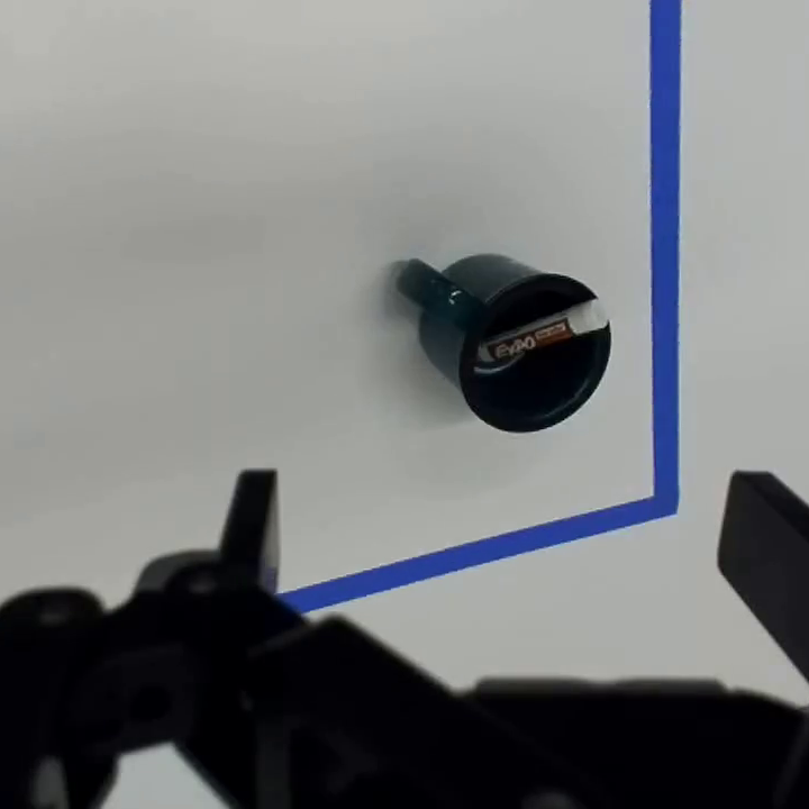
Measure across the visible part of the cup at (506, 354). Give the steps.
Actual size: about 12.1 cm
Opposite edges: (498, 255), (513, 432)
Size in pixels = sqrt((513 - 498)^2 + (432 - 255)^2) = 178 px
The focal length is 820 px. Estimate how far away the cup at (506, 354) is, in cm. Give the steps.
Depth = focal length * actual size / size in pixels = 820 * 12.1 / 178 = 55.7 cm
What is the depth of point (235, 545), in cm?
12.8
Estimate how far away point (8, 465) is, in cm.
55.8
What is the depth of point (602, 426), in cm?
66.2
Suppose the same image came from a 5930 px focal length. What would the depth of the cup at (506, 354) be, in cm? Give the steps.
Depth = focal length * actual size / size in pixels = 5930 * 12.1 / 178 = 403.1 cm
